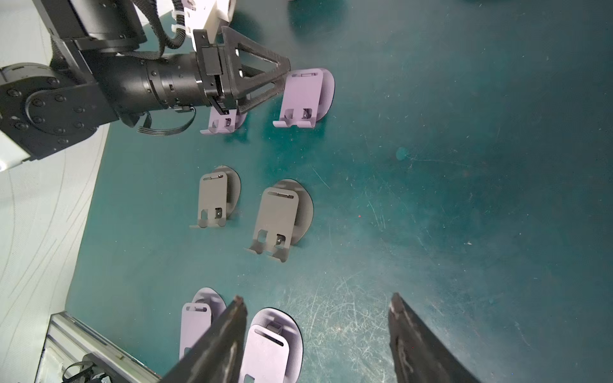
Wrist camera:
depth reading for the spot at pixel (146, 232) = 43.4 cm
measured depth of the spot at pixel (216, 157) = 38.3 cm
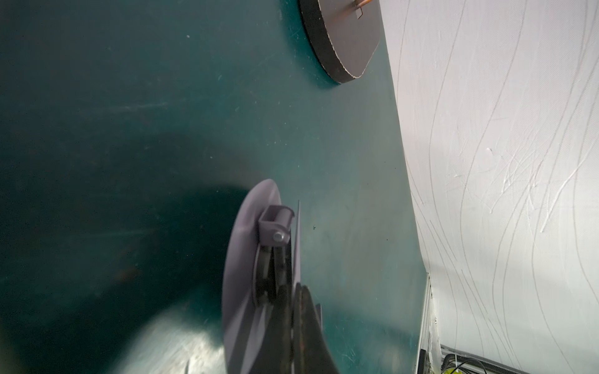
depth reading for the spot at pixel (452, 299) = 61.4 cm
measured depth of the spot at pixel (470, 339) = 62.9 cm
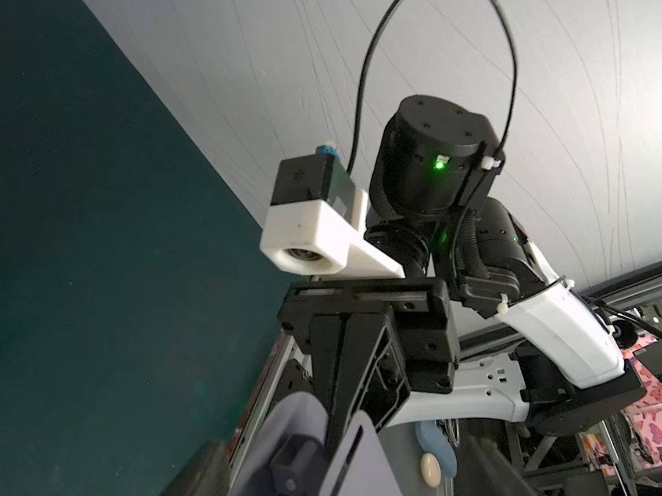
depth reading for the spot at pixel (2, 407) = 33.7 cm
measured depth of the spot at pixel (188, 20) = 62.1 cm
